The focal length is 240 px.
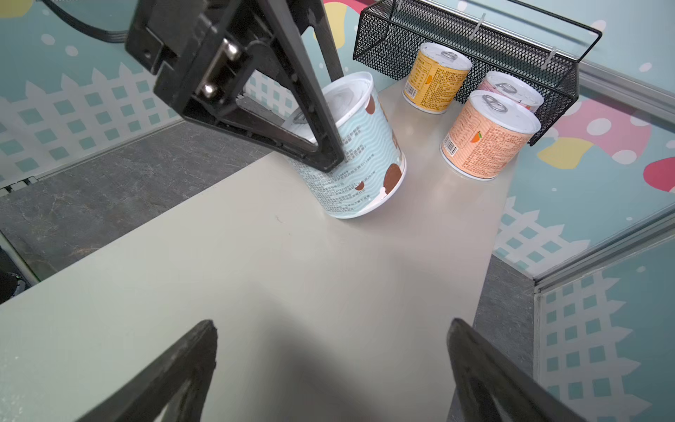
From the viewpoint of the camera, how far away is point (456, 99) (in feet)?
1.34

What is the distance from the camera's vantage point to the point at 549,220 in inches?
23.35

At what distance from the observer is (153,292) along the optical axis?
0.14 m

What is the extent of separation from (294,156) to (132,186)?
0.64 m

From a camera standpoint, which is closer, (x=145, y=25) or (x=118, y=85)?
(x=145, y=25)

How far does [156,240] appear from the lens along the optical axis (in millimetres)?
154

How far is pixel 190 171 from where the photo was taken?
2.094 feet

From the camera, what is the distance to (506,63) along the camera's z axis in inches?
18.28

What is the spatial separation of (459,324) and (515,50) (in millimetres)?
559

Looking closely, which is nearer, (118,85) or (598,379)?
(598,379)

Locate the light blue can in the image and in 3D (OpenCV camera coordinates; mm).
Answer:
[361,161], at (18, -24, 147)

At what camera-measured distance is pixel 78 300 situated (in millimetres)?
126

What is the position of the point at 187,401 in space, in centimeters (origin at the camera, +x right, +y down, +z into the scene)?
(-4.9, 6.4, 8.0)

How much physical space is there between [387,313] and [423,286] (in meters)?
0.04

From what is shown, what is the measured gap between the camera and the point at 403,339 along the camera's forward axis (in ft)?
0.49

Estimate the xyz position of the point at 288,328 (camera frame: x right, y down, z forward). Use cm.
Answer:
(-2.5, 7.0, 13.9)

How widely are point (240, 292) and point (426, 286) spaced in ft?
0.42

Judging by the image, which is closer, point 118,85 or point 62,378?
point 62,378
